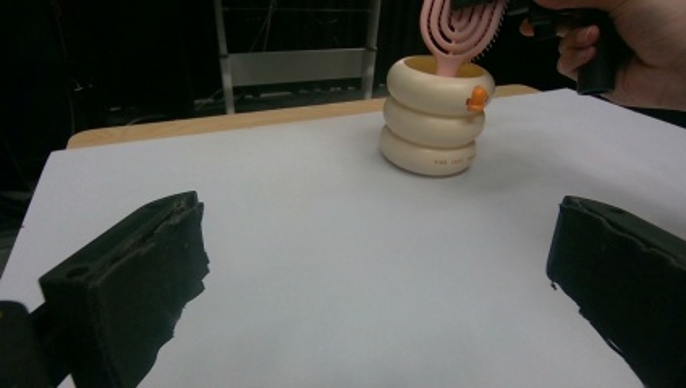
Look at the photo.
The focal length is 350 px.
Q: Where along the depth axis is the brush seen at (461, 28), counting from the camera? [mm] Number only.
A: 310
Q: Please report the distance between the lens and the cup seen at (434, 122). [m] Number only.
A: 0.323
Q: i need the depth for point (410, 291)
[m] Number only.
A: 0.233
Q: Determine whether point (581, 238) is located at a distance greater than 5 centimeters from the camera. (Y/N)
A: Y
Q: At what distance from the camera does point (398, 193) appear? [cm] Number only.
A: 33.0
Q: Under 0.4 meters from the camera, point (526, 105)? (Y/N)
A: N
